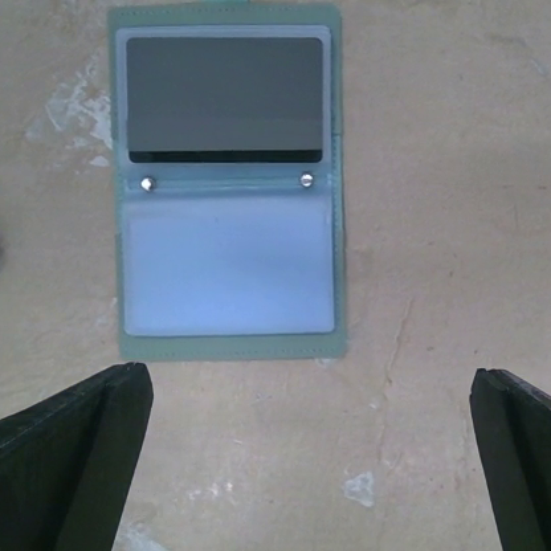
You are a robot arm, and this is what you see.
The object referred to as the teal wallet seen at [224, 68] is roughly 0.160 metres long.
